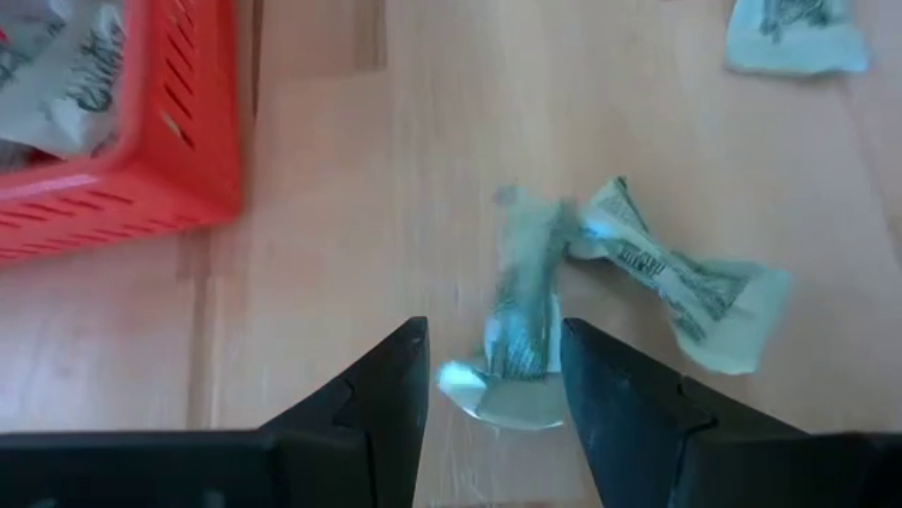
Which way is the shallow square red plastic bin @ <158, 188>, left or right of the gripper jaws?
left

